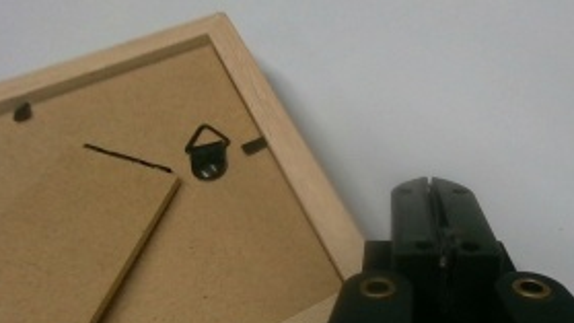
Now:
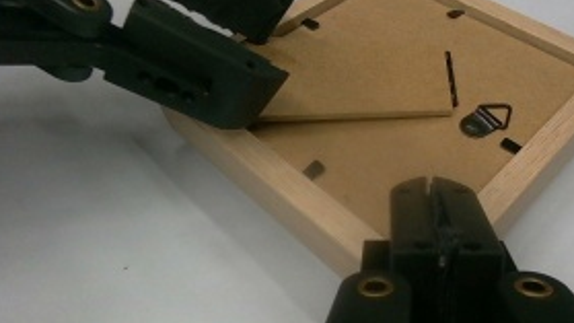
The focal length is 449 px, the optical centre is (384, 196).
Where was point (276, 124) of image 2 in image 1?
moved
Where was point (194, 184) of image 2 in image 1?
hidden
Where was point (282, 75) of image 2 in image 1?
moved
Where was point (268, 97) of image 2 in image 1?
moved
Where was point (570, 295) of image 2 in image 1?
on the gripper
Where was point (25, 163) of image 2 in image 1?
out of view
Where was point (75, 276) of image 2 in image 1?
out of view
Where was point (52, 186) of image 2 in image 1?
out of view
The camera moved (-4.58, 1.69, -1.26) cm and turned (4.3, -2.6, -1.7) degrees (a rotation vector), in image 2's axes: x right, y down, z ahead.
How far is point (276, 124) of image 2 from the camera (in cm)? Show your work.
Match in image 1: it moved, so can't triangulate
Depth ≈ 14.4 cm
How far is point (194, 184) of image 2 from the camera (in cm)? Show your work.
Match in image 1: hidden, so can't triangulate
Depth ≈ 16.4 cm
